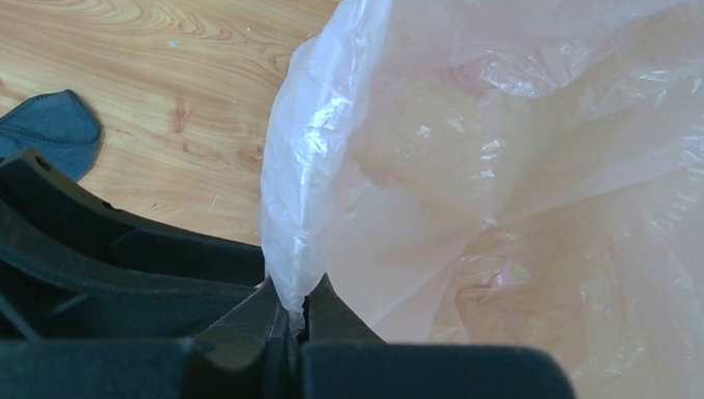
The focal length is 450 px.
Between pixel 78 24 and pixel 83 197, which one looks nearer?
pixel 83 197

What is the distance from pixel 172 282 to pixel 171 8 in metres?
0.404

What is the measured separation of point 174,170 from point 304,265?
0.393 meters

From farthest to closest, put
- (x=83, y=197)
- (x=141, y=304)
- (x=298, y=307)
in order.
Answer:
(x=83, y=197) > (x=141, y=304) > (x=298, y=307)

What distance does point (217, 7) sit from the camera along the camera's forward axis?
0.461 meters

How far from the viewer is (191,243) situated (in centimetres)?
19.5

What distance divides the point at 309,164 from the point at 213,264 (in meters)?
0.117

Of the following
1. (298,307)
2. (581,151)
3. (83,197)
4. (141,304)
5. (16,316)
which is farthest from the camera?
(581,151)

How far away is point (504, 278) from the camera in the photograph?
1.148 feet

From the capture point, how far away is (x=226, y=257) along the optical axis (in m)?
0.205

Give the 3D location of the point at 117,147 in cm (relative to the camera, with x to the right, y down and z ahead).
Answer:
(-24.9, -5.6, 45.5)

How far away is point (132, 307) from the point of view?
0.480 ft

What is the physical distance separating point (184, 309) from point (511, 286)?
0.879 ft

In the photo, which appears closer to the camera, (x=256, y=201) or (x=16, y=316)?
(x=16, y=316)

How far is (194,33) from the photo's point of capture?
18.10 inches

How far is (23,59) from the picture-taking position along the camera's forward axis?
459 millimetres

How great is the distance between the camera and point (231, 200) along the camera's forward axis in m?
0.452

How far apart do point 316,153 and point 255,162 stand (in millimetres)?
359

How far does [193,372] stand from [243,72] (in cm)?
45.8

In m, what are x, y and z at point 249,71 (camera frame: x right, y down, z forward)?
(-0.107, -0.132, 0.458)

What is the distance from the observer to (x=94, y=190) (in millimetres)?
453

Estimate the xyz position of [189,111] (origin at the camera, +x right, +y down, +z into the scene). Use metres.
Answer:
(-0.170, -0.093, 0.456)

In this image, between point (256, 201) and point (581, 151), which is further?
point (256, 201)
